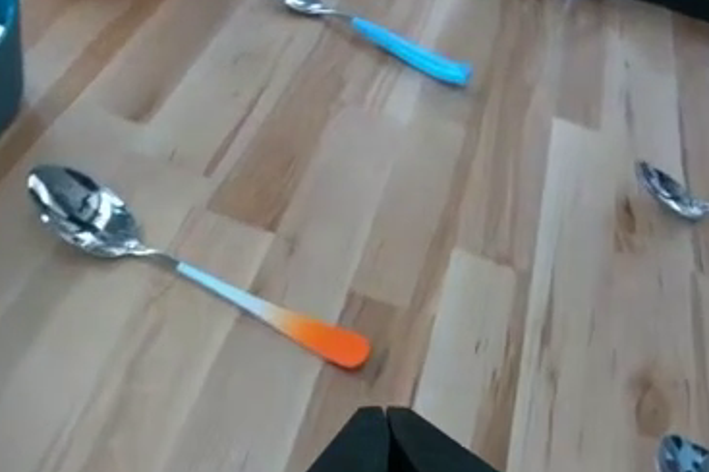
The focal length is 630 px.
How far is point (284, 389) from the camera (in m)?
0.266
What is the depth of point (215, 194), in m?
0.321
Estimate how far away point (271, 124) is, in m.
0.358
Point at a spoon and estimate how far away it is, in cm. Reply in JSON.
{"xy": [84, 213], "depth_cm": 27.9}
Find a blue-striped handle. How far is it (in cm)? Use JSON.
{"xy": [453, 72], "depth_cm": 40.5}
